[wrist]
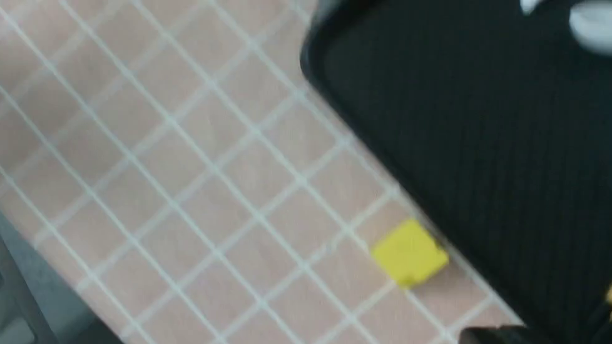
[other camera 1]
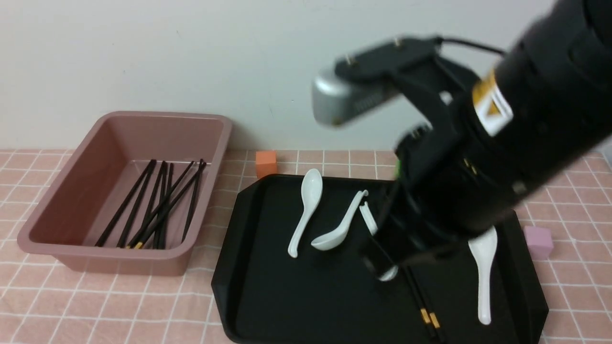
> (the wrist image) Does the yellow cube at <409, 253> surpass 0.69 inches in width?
yes
